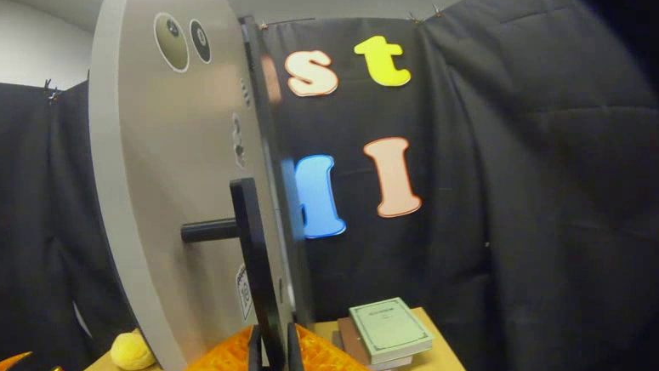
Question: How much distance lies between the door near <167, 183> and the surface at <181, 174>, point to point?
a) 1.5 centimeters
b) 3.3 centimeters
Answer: a)

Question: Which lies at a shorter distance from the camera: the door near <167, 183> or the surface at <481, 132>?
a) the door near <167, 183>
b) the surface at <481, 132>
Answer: a)

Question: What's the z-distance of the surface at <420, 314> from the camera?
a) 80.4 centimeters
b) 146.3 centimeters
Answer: a)

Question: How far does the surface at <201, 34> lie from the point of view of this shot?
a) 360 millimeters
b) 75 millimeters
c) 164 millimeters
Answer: c)

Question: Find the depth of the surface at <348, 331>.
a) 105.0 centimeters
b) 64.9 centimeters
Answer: b)

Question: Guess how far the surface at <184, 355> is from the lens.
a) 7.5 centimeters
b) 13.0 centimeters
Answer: a)

